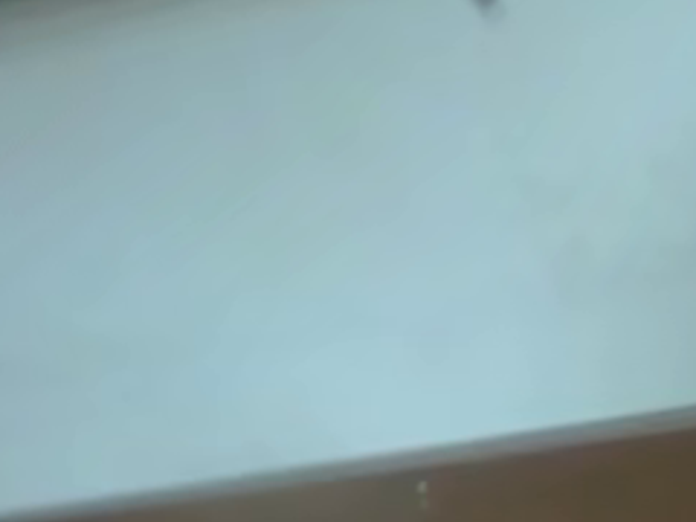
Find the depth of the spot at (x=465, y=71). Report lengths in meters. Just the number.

0.60

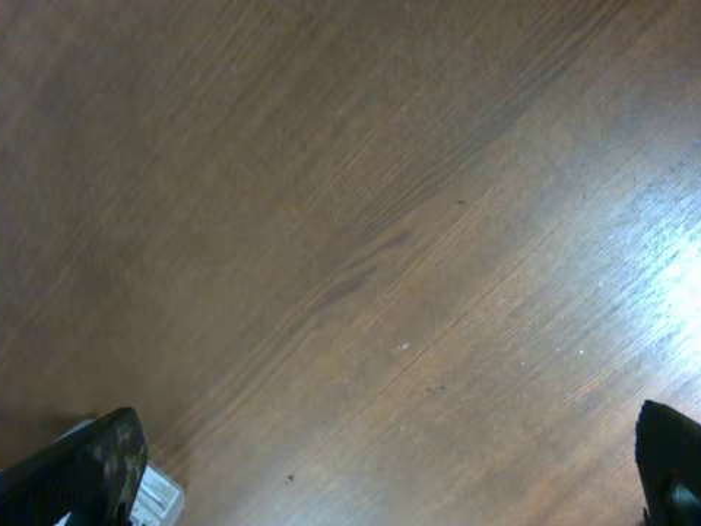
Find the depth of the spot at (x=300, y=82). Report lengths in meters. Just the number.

0.34

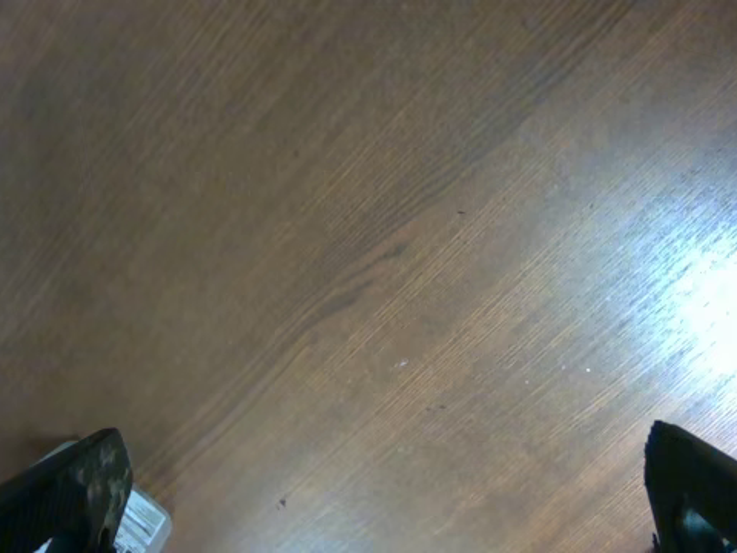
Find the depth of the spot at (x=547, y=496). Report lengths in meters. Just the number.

0.39

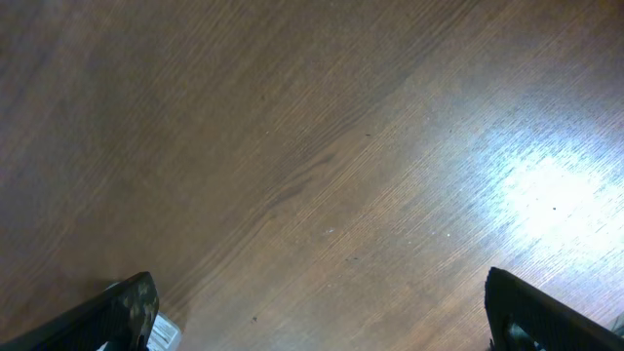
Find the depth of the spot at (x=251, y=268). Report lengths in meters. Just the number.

0.39

